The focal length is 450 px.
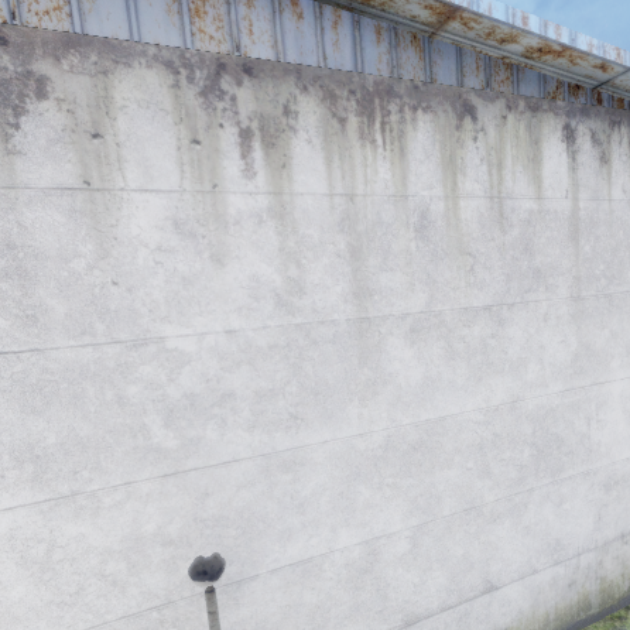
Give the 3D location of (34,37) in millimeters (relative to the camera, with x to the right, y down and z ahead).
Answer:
(-2316, -2299, 4304)

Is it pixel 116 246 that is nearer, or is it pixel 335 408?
pixel 116 246

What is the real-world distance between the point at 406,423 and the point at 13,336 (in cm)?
408

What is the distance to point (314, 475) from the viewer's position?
5.04 metres

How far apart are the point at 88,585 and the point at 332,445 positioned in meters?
2.71

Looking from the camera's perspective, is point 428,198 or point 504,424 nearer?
point 428,198

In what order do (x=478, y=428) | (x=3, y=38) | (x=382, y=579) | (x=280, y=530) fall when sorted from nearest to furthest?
(x=3, y=38) → (x=280, y=530) → (x=382, y=579) → (x=478, y=428)

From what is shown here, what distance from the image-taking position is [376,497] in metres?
5.29

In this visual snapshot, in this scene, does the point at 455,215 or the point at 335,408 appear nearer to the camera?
the point at 335,408

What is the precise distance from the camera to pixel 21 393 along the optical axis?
4210 mm

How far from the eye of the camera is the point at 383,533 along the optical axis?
5.31 meters

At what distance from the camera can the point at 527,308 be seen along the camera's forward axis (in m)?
6.02

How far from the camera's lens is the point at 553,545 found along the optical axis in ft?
20.4

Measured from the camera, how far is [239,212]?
481cm

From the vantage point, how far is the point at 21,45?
14.0ft

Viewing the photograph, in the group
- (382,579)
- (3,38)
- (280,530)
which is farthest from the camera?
(382,579)

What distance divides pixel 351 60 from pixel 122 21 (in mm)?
2234

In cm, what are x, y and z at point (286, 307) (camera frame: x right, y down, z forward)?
(-29, -6, 496)

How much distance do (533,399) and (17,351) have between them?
6.03m

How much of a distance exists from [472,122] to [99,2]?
4060mm

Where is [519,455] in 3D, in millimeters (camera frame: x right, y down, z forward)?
(2905, 1999, 5987)

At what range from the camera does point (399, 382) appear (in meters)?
5.39

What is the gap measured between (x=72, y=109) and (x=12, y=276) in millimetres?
1548
